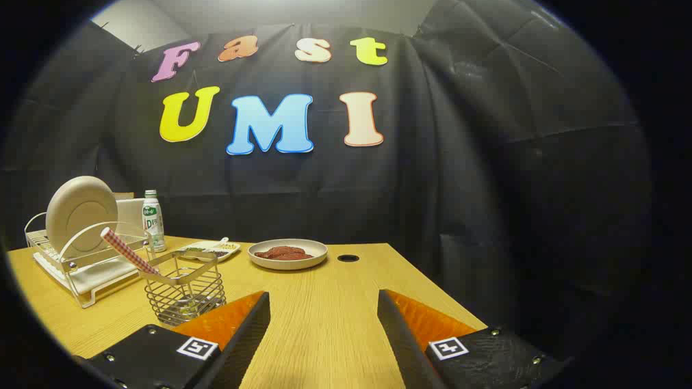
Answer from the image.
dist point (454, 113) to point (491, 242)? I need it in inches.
22.3
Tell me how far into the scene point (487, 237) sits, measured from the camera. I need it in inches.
24.4
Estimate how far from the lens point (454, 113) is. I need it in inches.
30.1
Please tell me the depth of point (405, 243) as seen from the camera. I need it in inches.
31.9
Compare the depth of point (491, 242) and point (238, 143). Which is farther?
point (238, 143)
